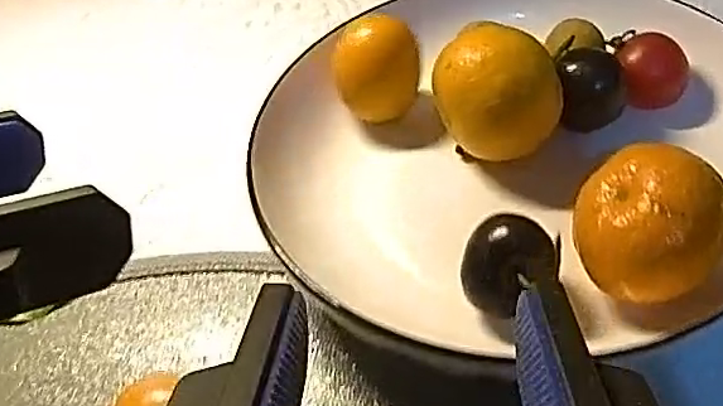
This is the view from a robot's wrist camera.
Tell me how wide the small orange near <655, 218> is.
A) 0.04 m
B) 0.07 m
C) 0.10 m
A) 0.04 m

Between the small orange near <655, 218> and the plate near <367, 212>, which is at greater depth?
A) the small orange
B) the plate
B) the plate

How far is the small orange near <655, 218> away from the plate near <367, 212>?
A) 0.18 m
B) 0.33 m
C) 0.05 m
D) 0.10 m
D) 0.10 m

